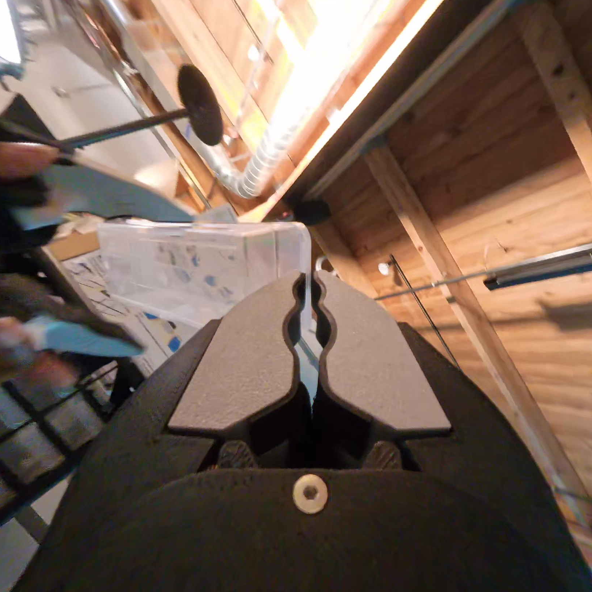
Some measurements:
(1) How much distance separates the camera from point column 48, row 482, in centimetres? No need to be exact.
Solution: 33 cm.
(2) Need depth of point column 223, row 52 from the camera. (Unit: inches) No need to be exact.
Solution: 136 in.
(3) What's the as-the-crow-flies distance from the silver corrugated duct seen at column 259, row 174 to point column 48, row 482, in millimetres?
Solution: 3009 mm.
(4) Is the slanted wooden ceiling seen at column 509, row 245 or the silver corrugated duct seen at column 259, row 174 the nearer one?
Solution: The slanted wooden ceiling.
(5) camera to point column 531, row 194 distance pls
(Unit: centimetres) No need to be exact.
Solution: 201 cm.
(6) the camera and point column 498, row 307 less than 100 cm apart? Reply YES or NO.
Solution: NO.
